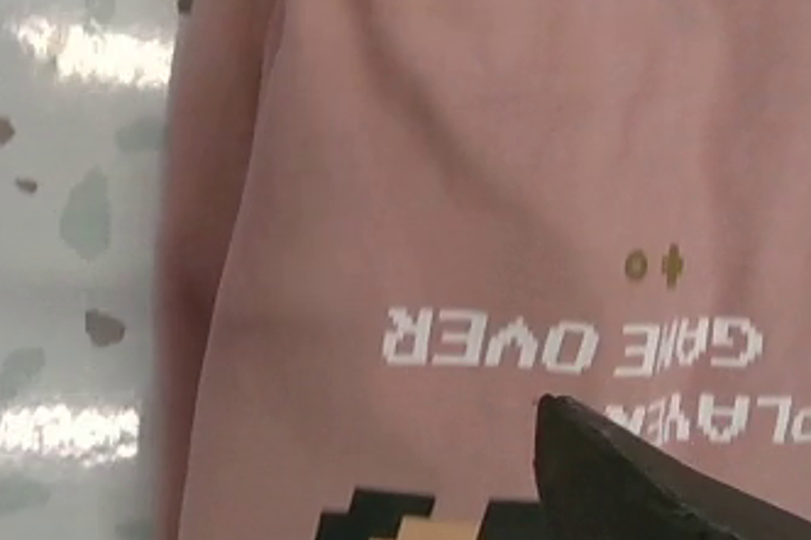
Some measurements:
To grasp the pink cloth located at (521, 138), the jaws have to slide right.
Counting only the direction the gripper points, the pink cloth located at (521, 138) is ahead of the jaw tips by 3.2 in.
